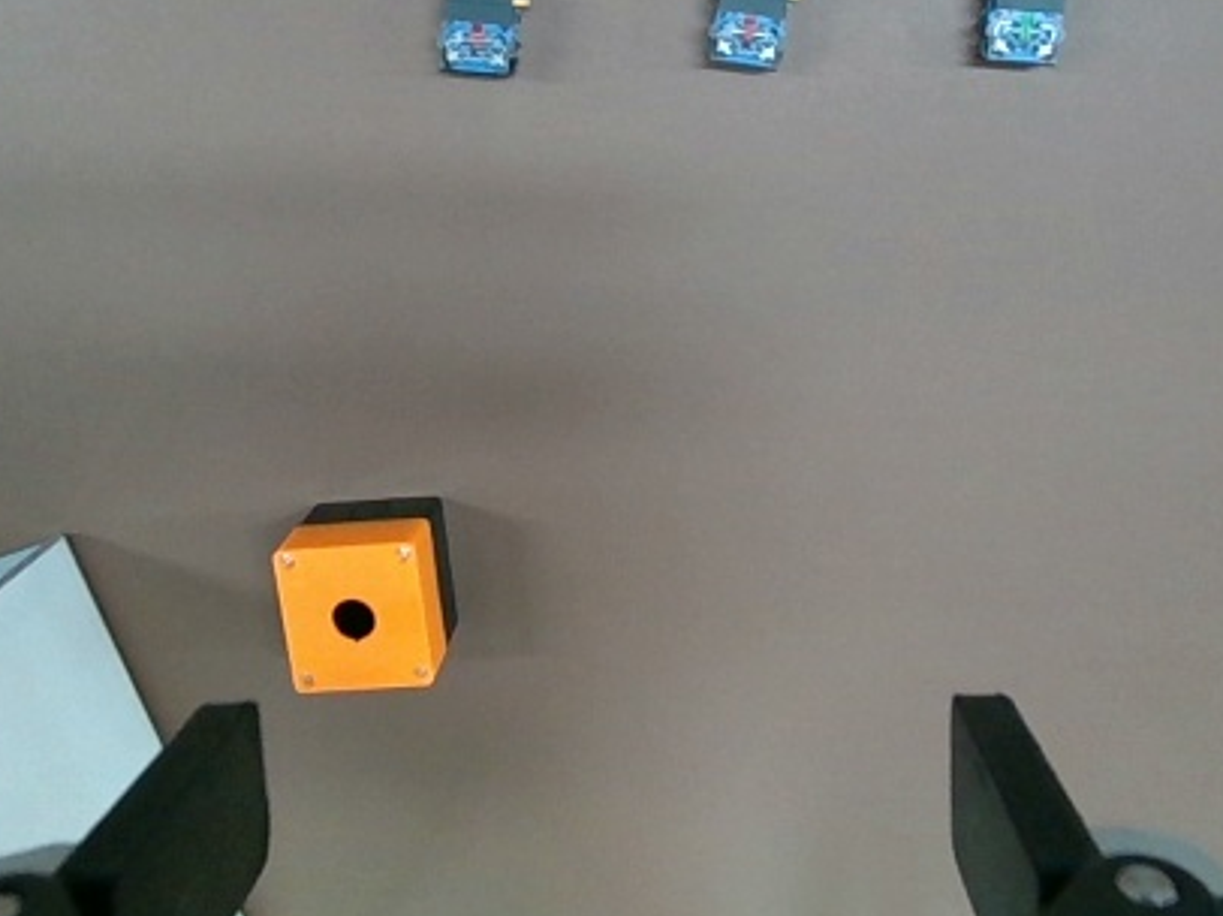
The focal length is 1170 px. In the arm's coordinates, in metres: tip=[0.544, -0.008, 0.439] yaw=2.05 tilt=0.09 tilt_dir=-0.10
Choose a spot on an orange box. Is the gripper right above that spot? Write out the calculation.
Orange box: at (365, 598)
Going straight down, the gripper lands at: (695, 246)
Gap right in the image ≈ -0.164 m
Gap up in the image ≈ -0.165 m
Image right, in the arm's axes = (cos(yaw), sin(yaw)) = (cos(2.05), sin(2.05)) = (-0.461, 0.887)
Image up, in the arm's axes = (-sin(yaw), cos(yaw)) = (-0.887, -0.461)
Move = gap right × image right + gap up × image up = -0.164 × (-0.461, 0.887) + (-0.165) × (-0.887, -0.461) = (0.222, -0.069) m
New position = tip + move = (0.544, -0.008) + (0.222, -0.069) = (0.766, -0.077) m
Distance to move = √(0.222² + (-0.069)²) = 0.232 m
Lined up (within 0.02 m)? 0.232 ≥ 0.02, so no
